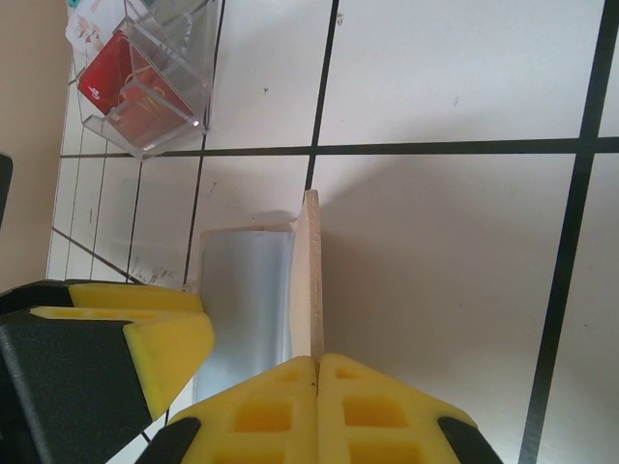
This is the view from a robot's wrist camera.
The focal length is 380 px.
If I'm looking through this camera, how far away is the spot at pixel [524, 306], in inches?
~4.1 in
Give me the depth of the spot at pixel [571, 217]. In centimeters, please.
~9.7 cm
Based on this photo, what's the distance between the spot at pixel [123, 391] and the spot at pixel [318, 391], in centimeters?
~8.5 cm
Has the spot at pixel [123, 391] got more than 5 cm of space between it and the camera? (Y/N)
Y
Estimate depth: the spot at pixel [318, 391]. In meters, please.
~0.072 m
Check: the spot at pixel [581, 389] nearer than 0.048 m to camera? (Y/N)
N
